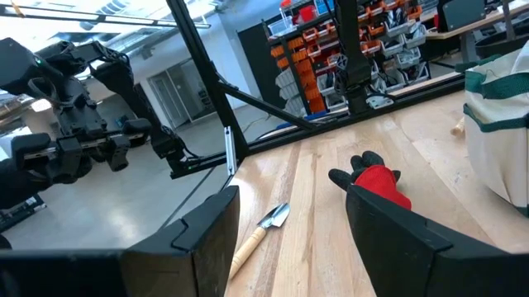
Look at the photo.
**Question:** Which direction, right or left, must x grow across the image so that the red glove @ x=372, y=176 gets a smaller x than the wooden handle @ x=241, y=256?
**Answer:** left

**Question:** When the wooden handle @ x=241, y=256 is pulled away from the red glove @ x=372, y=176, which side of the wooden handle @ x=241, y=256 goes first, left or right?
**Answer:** left

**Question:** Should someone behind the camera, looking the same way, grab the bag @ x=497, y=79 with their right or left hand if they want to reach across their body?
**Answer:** left

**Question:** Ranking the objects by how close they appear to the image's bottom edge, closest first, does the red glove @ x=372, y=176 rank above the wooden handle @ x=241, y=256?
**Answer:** no

